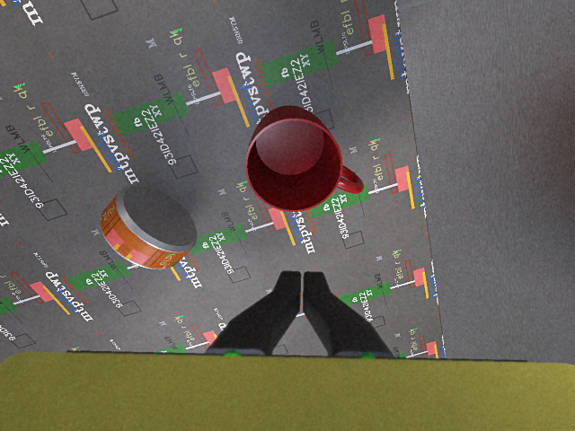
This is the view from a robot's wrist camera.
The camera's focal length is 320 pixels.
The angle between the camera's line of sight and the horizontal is 62°.
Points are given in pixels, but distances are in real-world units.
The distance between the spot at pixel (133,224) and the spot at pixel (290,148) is 16.2 cm.
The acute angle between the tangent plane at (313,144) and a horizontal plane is 0°.
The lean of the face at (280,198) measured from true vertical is 0°.
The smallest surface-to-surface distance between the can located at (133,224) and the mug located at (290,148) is 9.4 cm.
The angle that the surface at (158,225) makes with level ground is 90°.
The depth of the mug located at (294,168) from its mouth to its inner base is 7.9 cm.
